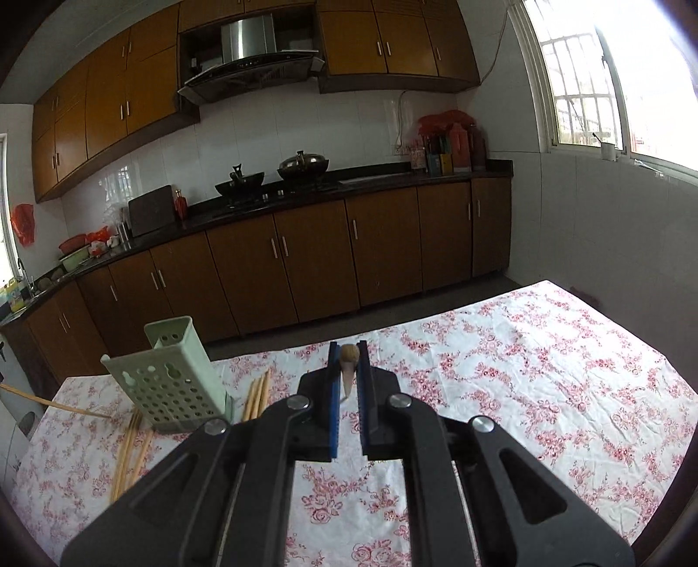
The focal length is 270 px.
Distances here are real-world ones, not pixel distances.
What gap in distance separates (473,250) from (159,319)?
6.633 feet

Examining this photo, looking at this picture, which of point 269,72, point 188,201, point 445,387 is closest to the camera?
point 445,387

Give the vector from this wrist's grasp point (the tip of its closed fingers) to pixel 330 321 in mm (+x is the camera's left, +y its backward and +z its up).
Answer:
(104, -1482, -187)

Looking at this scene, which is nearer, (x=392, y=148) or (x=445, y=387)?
(x=445, y=387)

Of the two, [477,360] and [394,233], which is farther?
[394,233]

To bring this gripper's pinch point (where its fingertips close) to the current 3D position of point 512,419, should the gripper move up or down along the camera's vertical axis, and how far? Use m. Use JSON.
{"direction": "down", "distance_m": 0.118}

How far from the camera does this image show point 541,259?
54.33 inches

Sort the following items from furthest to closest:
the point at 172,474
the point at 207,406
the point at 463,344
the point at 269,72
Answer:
the point at 269,72 > the point at 463,344 > the point at 207,406 > the point at 172,474

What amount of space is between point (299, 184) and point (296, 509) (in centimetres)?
154.1

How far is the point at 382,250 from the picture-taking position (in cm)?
147.4

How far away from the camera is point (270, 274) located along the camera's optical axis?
1.396 m

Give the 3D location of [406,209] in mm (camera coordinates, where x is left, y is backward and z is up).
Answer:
(-319, -1403, 412)

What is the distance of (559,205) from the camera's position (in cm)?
112.5

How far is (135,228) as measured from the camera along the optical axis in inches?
59.09

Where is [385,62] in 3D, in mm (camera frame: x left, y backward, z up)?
(-232, -1209, 1361)

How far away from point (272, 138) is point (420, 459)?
1.935m

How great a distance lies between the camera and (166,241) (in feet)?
3.893

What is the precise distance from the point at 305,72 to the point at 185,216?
1271 millimetres

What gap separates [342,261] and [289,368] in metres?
1.104

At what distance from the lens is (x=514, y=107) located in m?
1.175

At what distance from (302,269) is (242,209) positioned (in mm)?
462

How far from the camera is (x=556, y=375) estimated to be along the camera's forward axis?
0.269 metres

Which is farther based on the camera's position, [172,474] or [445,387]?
[445,387]

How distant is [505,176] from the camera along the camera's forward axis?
1.443 m

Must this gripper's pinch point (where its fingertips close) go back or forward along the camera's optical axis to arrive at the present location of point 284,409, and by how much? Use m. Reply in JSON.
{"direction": "back", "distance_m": 0.057}

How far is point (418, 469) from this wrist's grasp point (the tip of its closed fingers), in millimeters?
82

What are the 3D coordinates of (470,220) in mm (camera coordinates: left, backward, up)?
(-755, -1506, 397)
